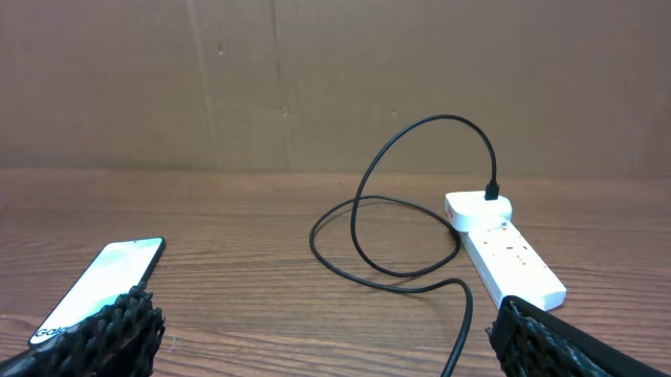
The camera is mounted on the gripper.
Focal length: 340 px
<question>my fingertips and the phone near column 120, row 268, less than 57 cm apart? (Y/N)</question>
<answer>Y</answer>
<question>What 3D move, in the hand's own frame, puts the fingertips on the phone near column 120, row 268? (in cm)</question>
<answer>Move 24.9 cm left, 17.8 cm down and 24.4 cm forward.</answer>
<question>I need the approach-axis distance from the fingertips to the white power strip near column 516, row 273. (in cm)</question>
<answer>About 19.8 cm.</answer>
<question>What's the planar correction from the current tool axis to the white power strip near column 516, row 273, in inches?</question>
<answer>Go 7.1 in right and 5.7 in down.</answer>
